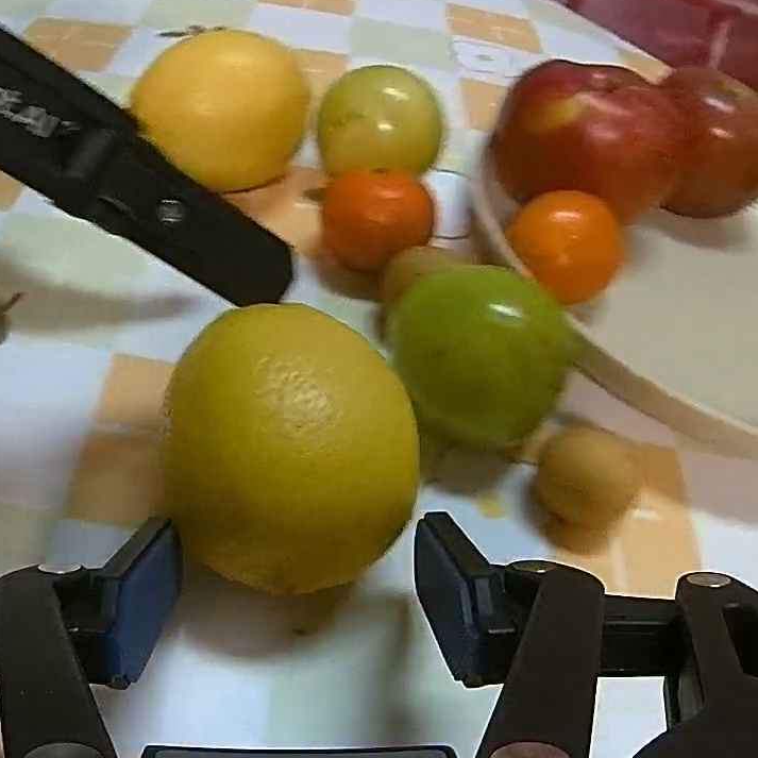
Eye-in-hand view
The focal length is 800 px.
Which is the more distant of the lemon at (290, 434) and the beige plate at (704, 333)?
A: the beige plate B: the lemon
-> A
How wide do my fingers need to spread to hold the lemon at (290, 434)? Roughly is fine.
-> 2 in
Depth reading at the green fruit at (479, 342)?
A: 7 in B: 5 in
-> A
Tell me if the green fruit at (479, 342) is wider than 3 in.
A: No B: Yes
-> A
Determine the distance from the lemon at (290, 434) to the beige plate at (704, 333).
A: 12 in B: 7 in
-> B
